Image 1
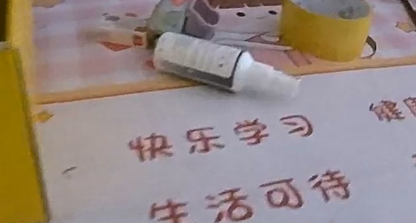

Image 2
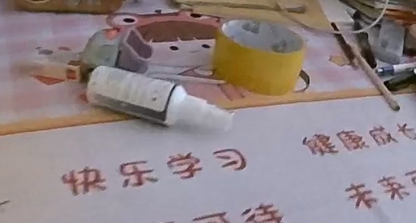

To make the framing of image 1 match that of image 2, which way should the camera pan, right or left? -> right
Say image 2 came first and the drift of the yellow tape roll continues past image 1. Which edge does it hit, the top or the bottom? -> the top
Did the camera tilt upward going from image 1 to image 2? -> yes
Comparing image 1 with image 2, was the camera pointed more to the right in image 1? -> no
